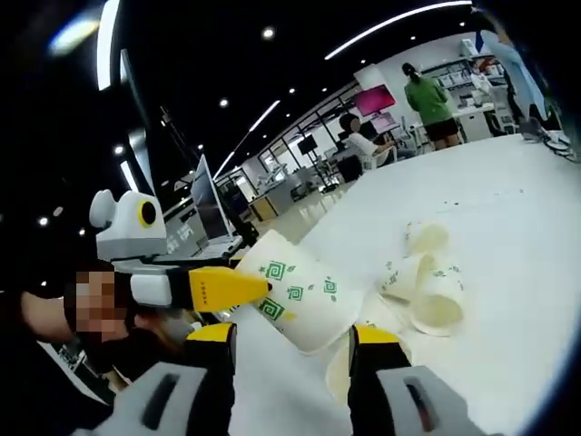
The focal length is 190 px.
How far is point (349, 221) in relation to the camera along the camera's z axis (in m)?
0.611

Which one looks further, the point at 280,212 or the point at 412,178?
the point at 280,212

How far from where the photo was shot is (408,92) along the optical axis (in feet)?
4.465

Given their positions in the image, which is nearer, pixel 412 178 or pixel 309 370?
pixel 309 370

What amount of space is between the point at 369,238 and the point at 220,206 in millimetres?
380

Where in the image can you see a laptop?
(207,213)

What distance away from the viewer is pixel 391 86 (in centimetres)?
270.0

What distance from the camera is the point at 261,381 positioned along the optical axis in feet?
0.798

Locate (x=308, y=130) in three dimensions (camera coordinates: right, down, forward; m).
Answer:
(0.466, -2.875, 4.767)

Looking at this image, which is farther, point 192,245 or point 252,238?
point 192,245

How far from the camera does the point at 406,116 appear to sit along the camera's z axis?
2.847 metres

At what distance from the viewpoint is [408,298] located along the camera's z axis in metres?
0.210

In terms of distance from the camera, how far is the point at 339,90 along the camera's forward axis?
375.2 cm

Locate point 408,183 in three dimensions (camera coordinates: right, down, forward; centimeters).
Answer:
(42.7, -18.1, 59.0)

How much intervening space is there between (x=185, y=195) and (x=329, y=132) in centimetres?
442.3

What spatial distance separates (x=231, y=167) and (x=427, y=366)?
6054mm

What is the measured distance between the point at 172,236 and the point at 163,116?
5.280 meters

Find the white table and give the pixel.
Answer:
(517, 209)

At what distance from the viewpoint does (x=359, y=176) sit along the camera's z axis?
3.416 metres
